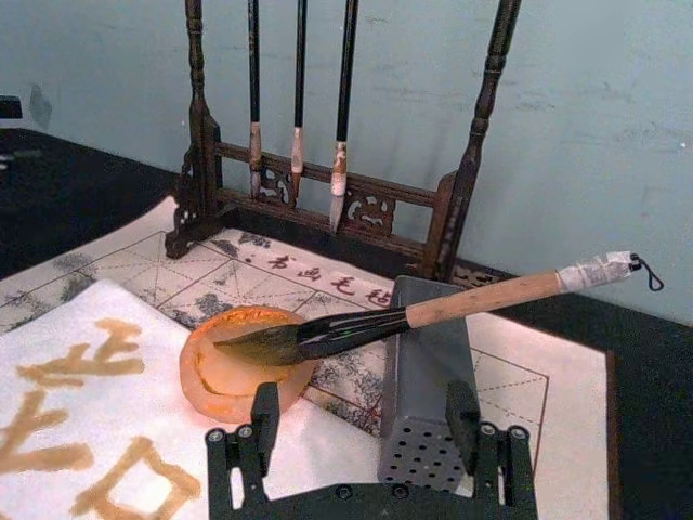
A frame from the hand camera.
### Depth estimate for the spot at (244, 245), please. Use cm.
45.6 cm.

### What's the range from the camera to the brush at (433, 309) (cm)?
23.8 cm.

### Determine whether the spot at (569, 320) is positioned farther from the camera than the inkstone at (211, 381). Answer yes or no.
Yes.

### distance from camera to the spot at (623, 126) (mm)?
354 mm.

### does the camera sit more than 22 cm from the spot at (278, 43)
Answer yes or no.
Yes.

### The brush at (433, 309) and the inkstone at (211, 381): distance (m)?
0.149 m.

